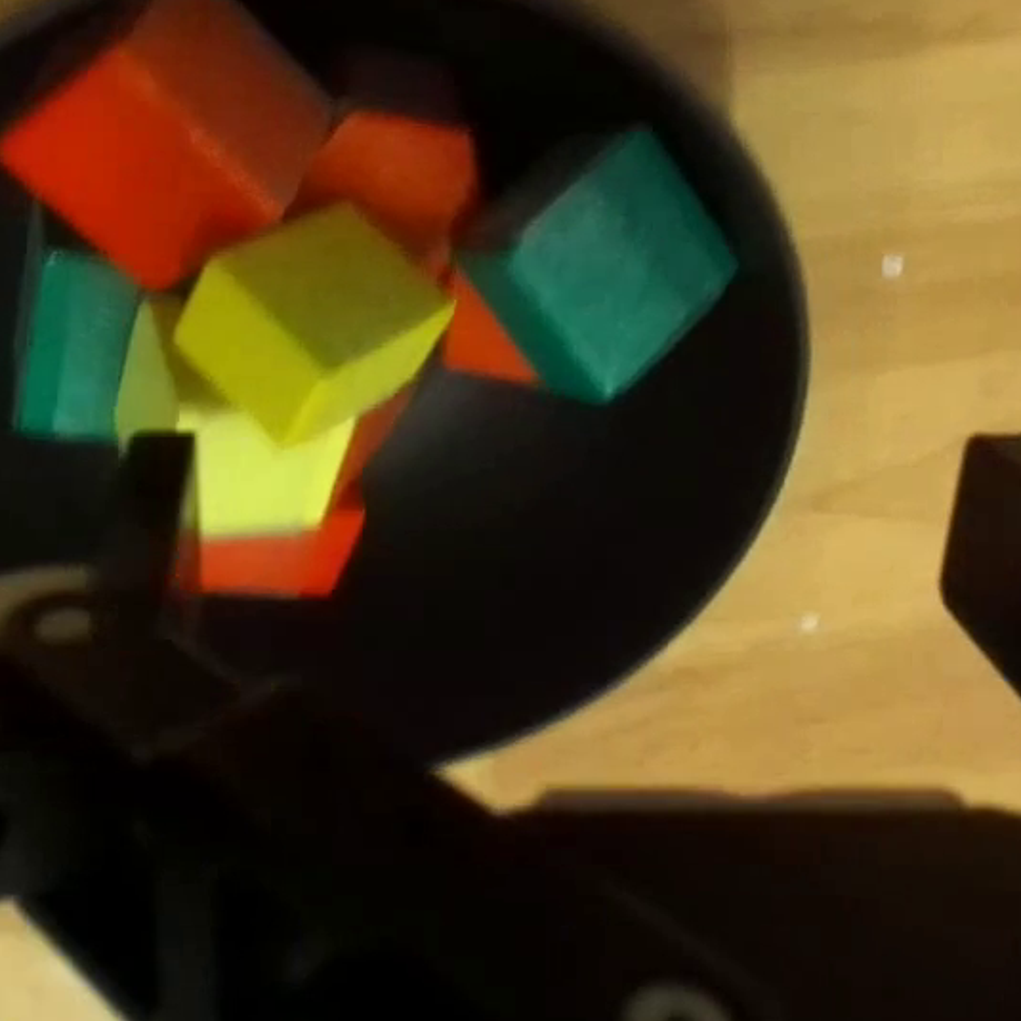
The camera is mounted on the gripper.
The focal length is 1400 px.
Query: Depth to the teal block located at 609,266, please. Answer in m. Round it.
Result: 0.23m
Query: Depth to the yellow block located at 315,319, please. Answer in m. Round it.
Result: 0.22m
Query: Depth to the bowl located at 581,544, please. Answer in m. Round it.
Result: 0.28m
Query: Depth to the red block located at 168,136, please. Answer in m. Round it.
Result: 0.22m
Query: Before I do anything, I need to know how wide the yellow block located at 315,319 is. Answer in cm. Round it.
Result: 4cm
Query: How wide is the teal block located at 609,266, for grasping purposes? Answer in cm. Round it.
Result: 4cm
